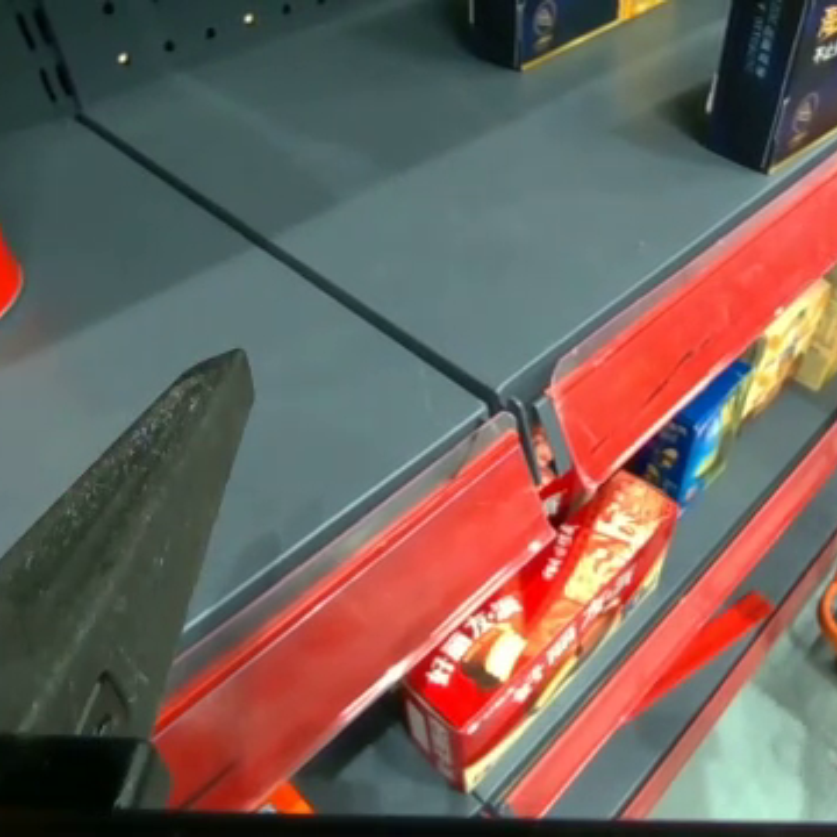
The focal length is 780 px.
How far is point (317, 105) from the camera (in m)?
0.369
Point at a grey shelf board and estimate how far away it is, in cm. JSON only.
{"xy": [489, 196], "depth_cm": 31.8}
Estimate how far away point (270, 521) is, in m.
0.206
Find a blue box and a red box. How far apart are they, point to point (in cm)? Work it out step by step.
Blue box: at (680, 463), depth ≈ 66.5 cm
Red box: at (489, 677), depth ≈ 50.3 cm
Gap in the image plane ≈ 21.2 cm
Depth gap = 66.5 - 50.3 = 16.2 cm
Straight-line distance = √(gap in the image plane² + depth gap²) = √(21.2² + 16.2²) = 26.7 cm
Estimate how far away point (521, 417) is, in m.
0.236
